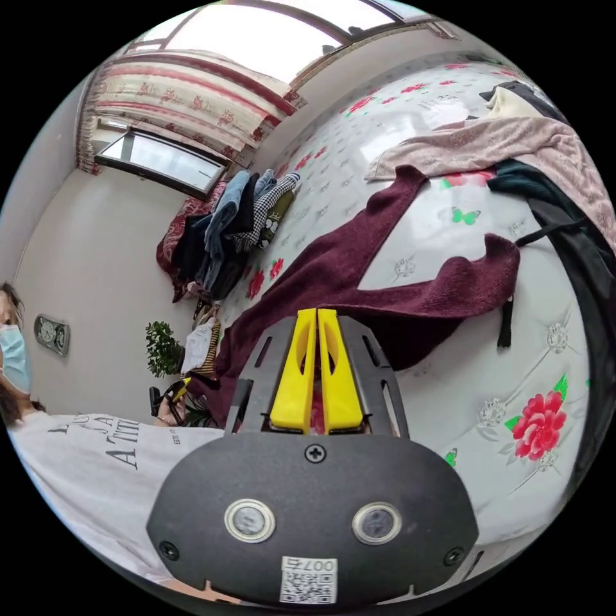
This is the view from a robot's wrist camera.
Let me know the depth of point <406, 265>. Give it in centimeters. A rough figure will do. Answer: Approximately 23 centimetres.
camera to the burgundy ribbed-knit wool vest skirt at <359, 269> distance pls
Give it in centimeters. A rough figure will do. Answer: I'd say 29 centimetres.
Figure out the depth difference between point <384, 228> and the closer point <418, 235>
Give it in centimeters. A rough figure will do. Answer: Around 5 centimetres, I think.
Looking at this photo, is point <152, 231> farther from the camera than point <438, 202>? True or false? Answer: true
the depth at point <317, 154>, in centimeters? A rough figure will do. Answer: Around 66 centimetres.
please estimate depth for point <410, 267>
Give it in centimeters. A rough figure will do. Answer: Somewhere near 23 centimetres.
